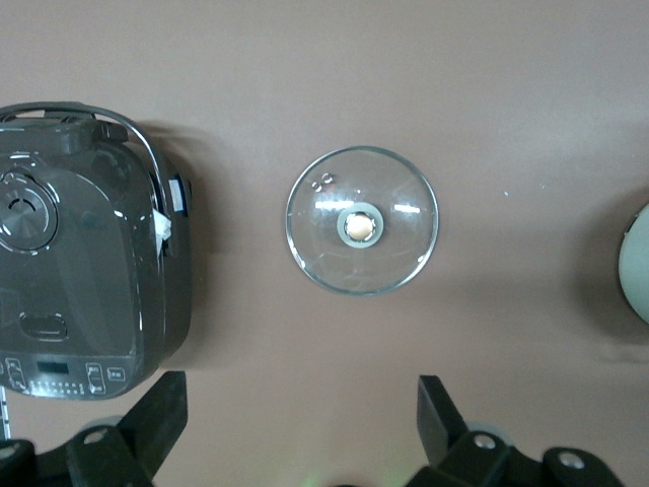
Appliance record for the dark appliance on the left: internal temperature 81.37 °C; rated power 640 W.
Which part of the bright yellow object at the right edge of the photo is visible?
The object at the right edge is pale green rather than bright yellow, and only its curved left side is visible.
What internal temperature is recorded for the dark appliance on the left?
The recorded internal temperature of the dark appliance is 81.37 °C.
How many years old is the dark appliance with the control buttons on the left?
The age of the appliance cannot be determined from the photo.
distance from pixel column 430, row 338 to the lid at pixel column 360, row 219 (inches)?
Pixel column 430, row 338 and the lid at pixel column 360, row 219 sit about 9.6 inches from each other.
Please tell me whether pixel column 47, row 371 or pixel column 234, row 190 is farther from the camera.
Out of pixel column 47, row 371 and pixel column 234, row 190, the one further from the camera is pixel column 234, row 190.
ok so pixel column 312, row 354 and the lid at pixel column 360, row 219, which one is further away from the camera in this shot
Checking pixel column 312, row 354 against the lid at pixel column 360, row 219, the farther from the camera turns out to be pixel column 312, row 354.
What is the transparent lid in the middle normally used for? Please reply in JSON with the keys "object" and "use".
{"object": "transparent lid", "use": "covering a pot or pan during cooking"}
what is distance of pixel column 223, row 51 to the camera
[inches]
Looking through the camera, pixel column 223, row 51 is about 23.8 inches away.
